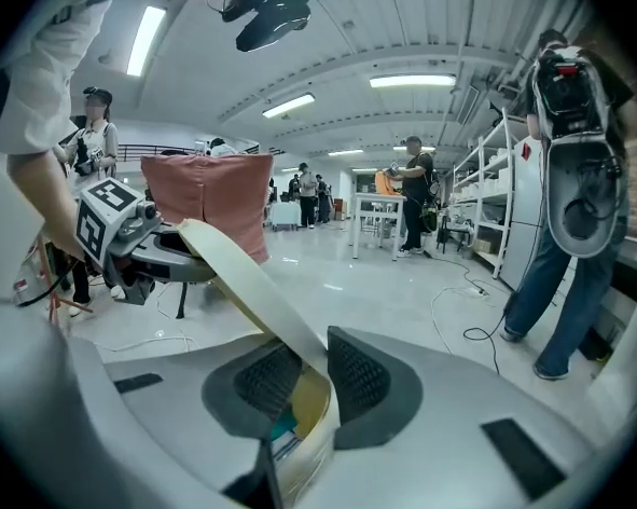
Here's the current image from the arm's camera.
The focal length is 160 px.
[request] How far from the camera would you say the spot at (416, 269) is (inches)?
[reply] 67.4 in.
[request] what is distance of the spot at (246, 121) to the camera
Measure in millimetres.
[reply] 3271 mm.
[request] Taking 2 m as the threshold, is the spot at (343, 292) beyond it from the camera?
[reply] Nope.
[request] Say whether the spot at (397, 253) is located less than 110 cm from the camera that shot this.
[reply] Nope.
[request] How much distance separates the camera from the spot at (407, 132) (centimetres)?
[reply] 352.0 cm.
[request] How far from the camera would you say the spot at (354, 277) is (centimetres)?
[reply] 148.6 cm.
